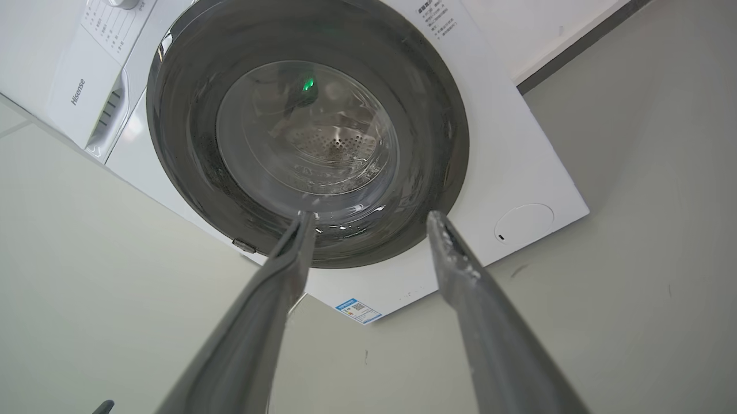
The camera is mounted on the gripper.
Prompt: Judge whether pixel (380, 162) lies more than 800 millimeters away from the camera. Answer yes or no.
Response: no

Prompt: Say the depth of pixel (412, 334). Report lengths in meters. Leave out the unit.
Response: 0.709

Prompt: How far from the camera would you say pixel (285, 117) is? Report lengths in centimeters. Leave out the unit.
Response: 47.3

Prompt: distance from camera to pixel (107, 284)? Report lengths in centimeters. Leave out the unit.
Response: 115.8

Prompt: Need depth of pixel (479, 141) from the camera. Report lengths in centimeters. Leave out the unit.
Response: 45.2

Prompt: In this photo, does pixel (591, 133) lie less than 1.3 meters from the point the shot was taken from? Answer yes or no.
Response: yes

